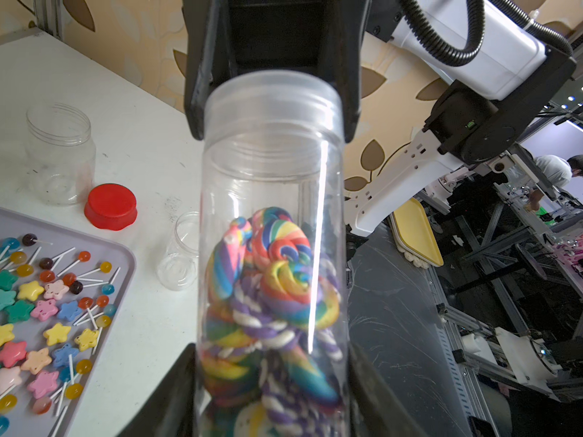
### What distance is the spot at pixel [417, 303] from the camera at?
approx. 74.0 centimetres

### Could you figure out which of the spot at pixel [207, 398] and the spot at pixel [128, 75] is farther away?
the spot at pixel [128, 75]

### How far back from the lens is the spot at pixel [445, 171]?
approx. 38.0 centimetres

